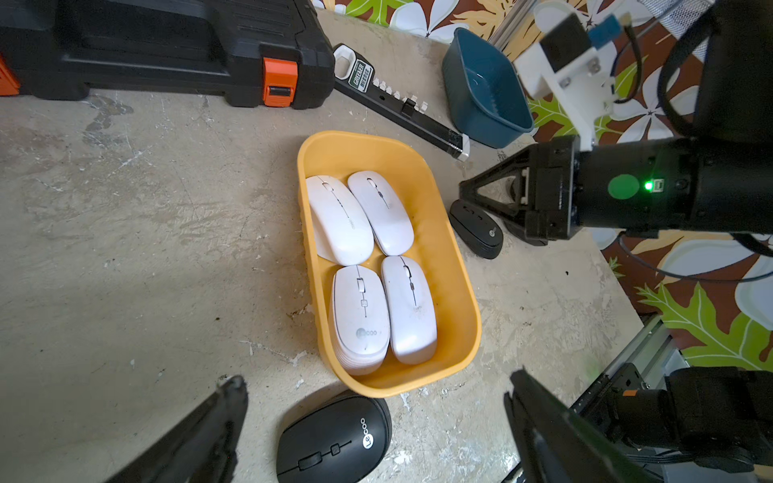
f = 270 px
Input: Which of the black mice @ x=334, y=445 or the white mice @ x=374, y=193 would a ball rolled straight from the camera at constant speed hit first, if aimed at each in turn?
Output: The black mice
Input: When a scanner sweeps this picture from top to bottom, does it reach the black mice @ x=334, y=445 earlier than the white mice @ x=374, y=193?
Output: No
